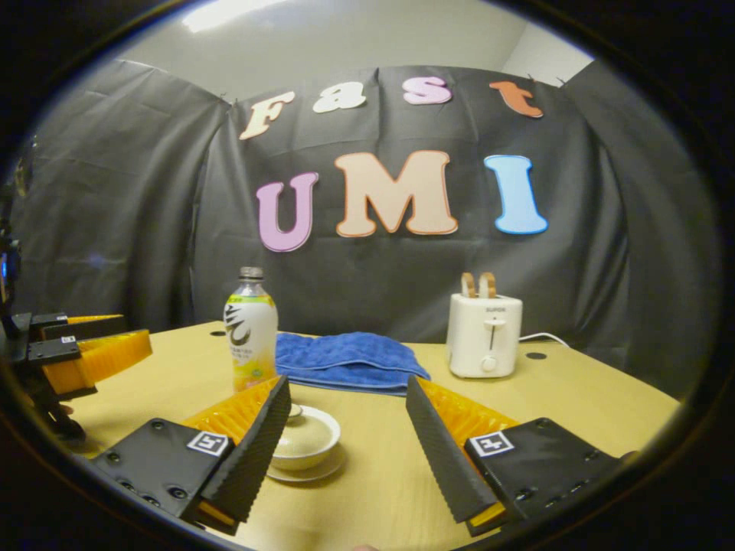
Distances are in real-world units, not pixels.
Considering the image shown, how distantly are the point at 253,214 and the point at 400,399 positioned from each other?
922mm

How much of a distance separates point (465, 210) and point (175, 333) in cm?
101.1

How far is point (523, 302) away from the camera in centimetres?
60.9

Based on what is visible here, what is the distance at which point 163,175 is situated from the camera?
786 mm

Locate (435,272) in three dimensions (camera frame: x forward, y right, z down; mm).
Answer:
(716, 204, -12)

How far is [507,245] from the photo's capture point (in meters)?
0.64

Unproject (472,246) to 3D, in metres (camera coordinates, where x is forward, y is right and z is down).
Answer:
(0.683, 0.316, -0.099)

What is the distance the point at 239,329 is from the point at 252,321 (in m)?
0.02

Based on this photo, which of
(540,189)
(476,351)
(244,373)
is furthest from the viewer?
(540,189)

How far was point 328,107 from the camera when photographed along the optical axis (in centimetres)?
86.6

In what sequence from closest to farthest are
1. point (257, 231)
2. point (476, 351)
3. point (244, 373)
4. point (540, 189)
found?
point (244, 373)
point (476, 351)
point (540, 189)
point (257, 231)

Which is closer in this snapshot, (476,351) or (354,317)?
(476,351)

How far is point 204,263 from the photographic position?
944 mm

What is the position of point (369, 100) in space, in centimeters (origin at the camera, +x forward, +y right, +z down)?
(81.6, 1.9, -87.2)

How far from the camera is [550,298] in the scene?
22.65 inches

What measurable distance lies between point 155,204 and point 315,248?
84.5cm

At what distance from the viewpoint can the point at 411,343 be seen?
700mm

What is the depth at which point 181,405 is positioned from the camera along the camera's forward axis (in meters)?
0.23

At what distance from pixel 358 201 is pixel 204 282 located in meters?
0.79

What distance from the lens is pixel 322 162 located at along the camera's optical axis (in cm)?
82.6

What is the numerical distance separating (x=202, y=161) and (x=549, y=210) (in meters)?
1.60

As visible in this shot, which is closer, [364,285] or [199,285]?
[364,285]

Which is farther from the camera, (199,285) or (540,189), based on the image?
(199,285)
